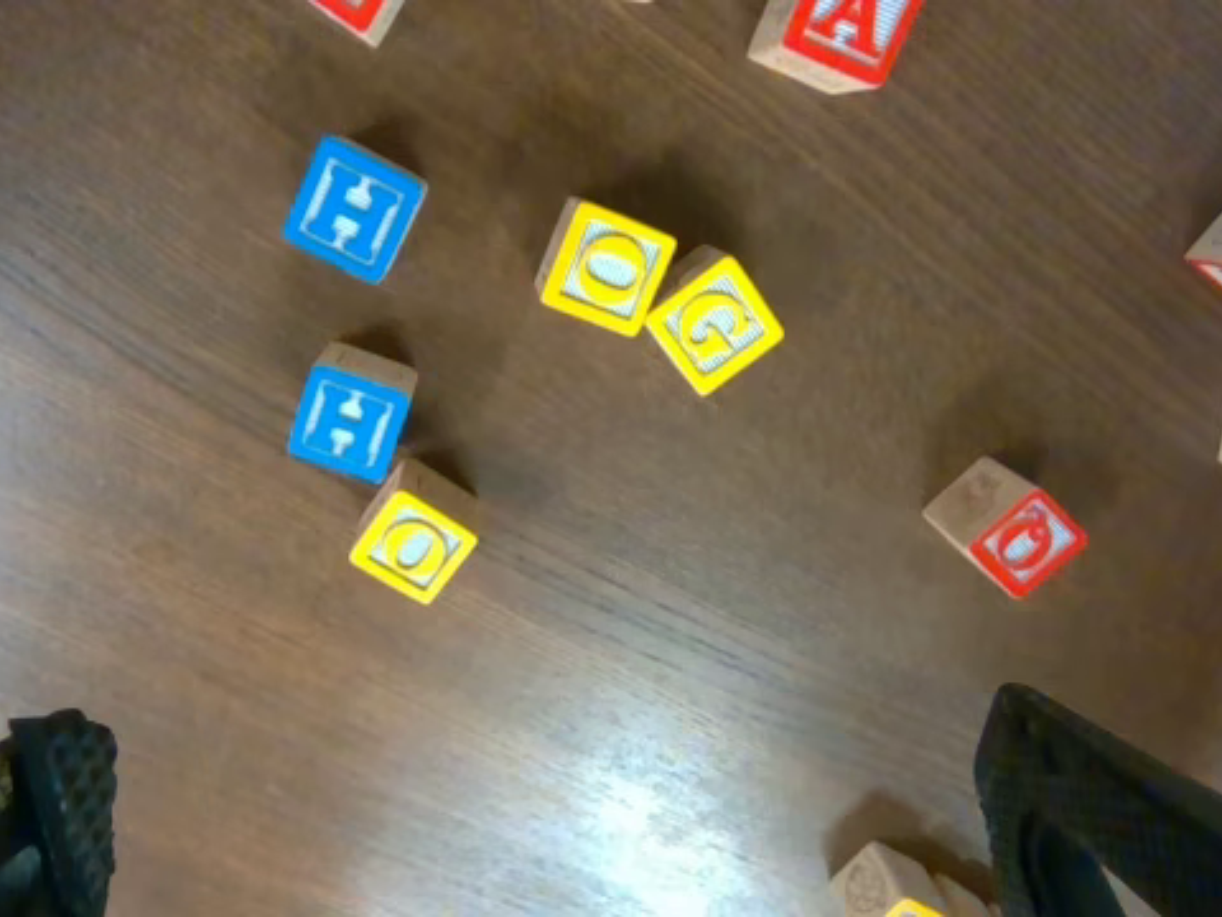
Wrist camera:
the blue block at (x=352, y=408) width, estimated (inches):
1.2
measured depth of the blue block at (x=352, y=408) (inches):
9.6
